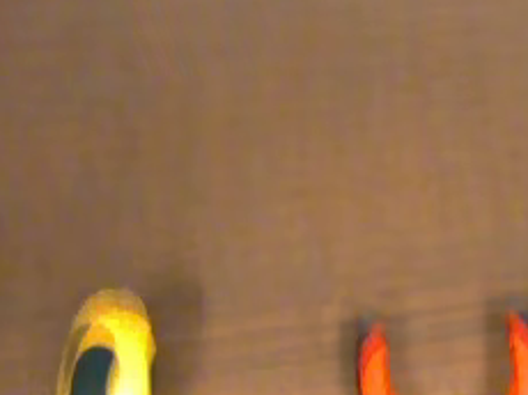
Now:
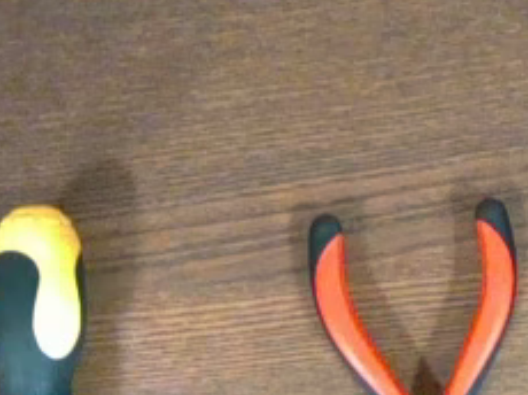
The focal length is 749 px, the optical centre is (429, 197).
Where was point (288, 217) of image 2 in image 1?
[339, 331]
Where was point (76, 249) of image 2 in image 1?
[152, 350]
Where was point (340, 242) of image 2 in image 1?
[386, 351]
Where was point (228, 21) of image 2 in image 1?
[294, 165]
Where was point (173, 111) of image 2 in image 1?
[242, 238]
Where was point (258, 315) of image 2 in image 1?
out of view
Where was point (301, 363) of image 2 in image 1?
out of view
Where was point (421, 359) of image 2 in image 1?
out of view
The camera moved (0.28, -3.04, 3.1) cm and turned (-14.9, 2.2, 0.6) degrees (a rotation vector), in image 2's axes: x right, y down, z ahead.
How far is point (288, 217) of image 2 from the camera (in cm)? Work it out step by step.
In image 1: (339, 331)
Lens distortion: small
With the camera's turn undone = (339, 331) rotated by (14.9, -2.2, -0.6) degrees = (311, 136)
Parallax in y = 136 - 217 = -81 px
Pixels from centre = 136 - 197 = -61 px
Depth = (focal length * move down - pixels from centre * move ahead) / parallax = (749 * (-3.04) - (-61) * 3.1) / (-81) = (-2276.96 - (-189.1)) / (-81) = -2087.86 / (-81) = 25.8 cm
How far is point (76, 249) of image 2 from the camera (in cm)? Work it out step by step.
In image 1: (152, 350)
Lens distortion: small
With the camera's turn undone = (152, 350) rotated by (14.9, -2.2, -0.6) degrees = (125, 157)
Parallax in y = 157 - 249 = -92 px
Pixels from centre = 157 - 197 = -40 px
Depth = (focal length * move down - pixels from centre * move ahead) / parallax = (749 * (-3.04) - (-40) * 3.1) / (-92) = (-2276.96 - (-124)) / (-92) = -2152.96 / (-92) = 23.4 cm
